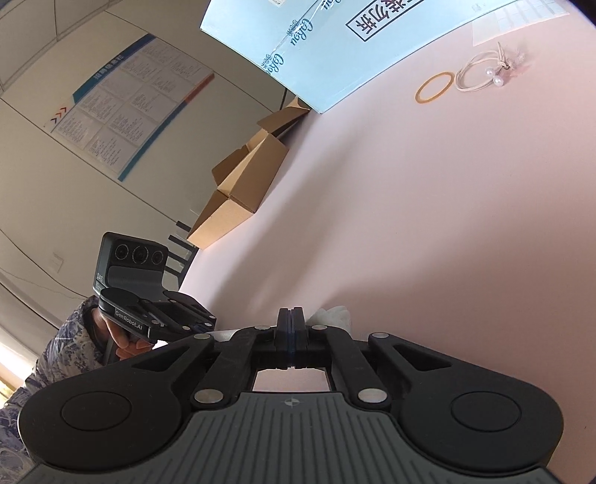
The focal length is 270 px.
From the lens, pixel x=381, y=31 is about 26.4 centimeters away.
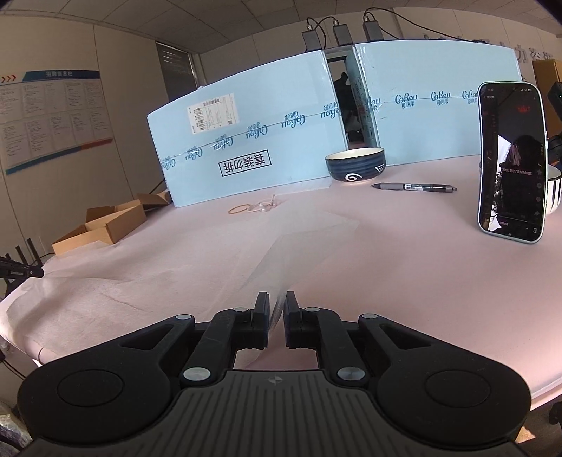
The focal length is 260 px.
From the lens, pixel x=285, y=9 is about 271.2 centimeters away.
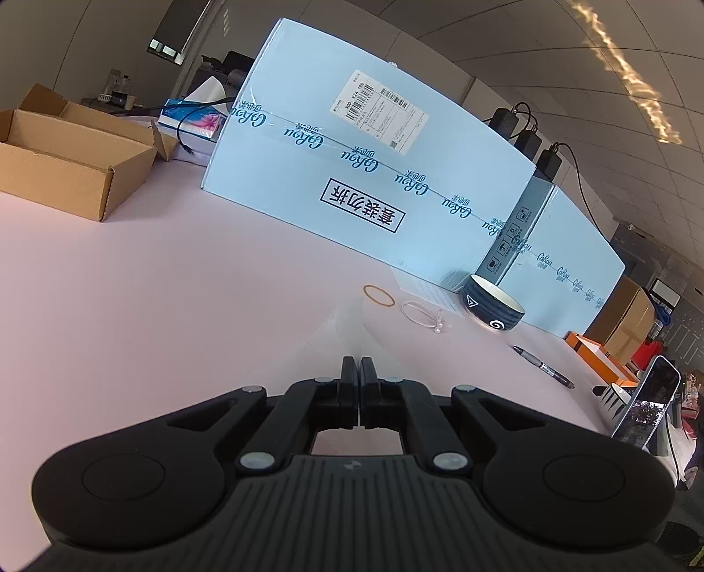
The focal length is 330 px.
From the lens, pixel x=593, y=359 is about 67.5 centimeters away.
